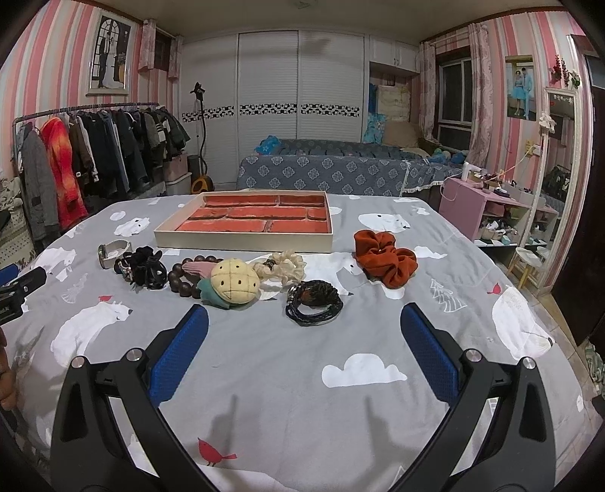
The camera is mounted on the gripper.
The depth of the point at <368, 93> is 3.07 m.
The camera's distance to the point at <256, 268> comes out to 0.30 m.
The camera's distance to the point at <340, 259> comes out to 0.36 m.
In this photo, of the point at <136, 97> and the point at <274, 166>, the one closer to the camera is the point at <274, 166>.
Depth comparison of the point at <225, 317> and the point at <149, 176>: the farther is the point at <149, 176>.
